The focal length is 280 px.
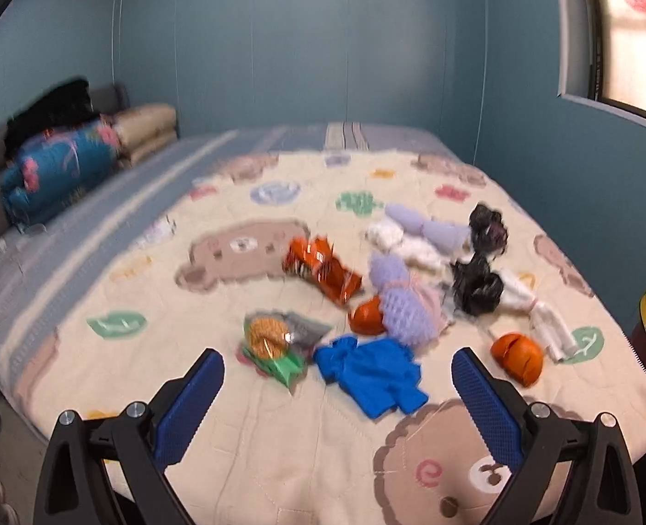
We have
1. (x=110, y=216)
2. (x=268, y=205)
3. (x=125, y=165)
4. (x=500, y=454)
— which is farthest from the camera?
(x=125, y=165)

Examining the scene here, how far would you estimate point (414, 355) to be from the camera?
272 millimetres

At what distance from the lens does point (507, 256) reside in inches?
15.86

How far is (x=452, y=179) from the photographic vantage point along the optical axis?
647mm

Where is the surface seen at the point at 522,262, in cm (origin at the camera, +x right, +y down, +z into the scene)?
(32.9, -0.2, 38.3)

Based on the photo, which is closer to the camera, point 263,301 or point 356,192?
point 263,301

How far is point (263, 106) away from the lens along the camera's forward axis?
162.2cm

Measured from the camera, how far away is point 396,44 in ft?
4.219

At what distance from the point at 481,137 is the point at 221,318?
185.6cm

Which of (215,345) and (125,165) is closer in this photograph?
(215,345)

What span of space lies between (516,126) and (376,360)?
1452mm

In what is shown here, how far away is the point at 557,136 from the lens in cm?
74.3

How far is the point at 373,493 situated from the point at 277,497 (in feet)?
0.247

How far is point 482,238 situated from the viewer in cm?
40.7

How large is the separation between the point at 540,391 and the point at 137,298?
1.748 feet

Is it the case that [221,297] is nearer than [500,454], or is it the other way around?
[500,454]

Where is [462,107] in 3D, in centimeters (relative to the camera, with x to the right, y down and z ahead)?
(87.2, -100.1, 144.9)

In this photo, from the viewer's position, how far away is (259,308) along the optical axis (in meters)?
0.356

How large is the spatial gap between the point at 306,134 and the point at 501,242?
1263mm

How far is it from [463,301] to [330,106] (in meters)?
1.646

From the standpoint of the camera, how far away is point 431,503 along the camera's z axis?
145 millimetres

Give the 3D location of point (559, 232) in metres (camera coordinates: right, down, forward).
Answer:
(0.900, -0.124, 0.795)

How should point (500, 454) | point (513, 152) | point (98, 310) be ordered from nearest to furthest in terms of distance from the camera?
point (500, 454), point (98, 310), point (513, 152)
